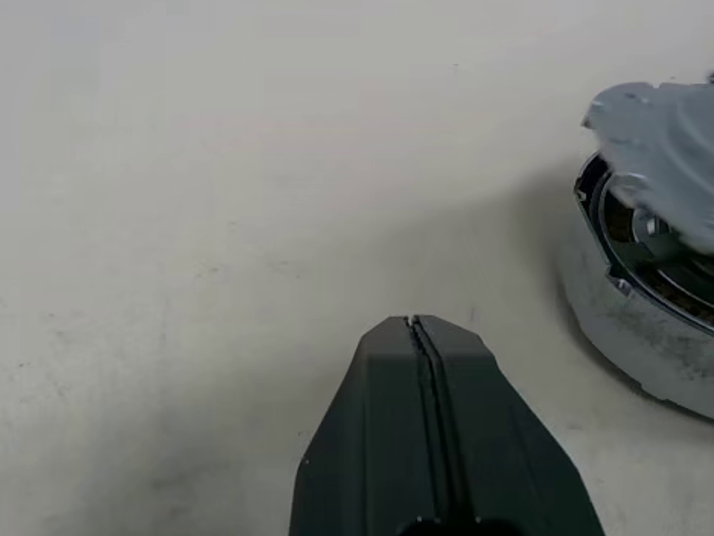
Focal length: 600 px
### what is distance of the surface at column 262, row 293 to the camera
Roughly is fine.
Around 17 centimeters.

### What is the distance between the camera and the surface at column 608, row 405? Roughly is fine.
14 centimeters from the camera.

### Report the depth value at the surface at column 314, row 322. Roughly is fine.
I'd say 16 centimeters.

### Camera-to-motor housing at column 696, row 352 range? Roughly is fine.
13 centimeters from the camera.

### Give the depth of the surface at column 497, row 288 relative to the camera. Roughly is fine.
About 17 centimeters from the camera.

### Along the viewing direction, how far away is the surface at column 264, row 422? Roughly is fine.
It's about 14 centimeters away.

